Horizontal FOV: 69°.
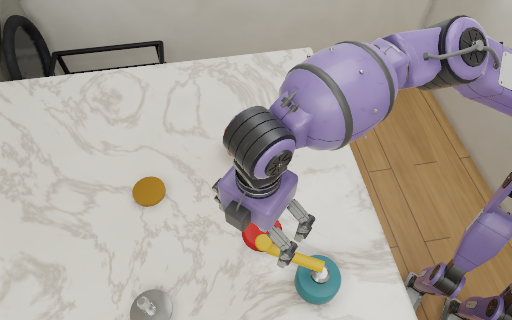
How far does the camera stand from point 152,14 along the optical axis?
206.4 cm

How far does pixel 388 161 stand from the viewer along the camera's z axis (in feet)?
7.075

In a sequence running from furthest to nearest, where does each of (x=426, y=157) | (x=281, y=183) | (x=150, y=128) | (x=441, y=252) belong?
(x=426, y=157) → (x=441, y=252) → (x=150, y=128) → (x=281, y=183)

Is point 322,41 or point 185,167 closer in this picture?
point 185,167

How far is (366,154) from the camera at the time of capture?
7.163ft

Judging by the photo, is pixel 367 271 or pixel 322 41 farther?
pixel 322 41

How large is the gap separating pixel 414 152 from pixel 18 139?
1971 millimetres

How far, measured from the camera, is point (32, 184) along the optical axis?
38.89 inches

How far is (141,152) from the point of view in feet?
3.438

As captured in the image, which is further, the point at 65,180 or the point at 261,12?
the point at 261,12

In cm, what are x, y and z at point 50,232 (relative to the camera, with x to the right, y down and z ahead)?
(-50.4, 17.8, 91.2)

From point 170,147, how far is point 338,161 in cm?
47.5

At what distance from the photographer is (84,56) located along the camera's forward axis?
2.210 metres

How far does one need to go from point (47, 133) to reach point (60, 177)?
17.1 centimetres

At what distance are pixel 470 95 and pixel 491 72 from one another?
5.6 centimetres

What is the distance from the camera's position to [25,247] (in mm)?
891

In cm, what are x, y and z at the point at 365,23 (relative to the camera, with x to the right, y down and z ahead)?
(69.9, -87.1, 237.1)

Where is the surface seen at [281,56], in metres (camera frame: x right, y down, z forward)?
(0.088, -0.355, 1.276)

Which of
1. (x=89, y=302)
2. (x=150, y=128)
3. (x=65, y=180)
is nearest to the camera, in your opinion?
(x=89, y=302)

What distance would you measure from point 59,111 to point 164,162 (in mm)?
391

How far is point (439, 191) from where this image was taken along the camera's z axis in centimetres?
204.7

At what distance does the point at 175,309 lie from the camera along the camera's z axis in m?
0.814

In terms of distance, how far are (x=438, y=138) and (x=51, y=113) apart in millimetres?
2061
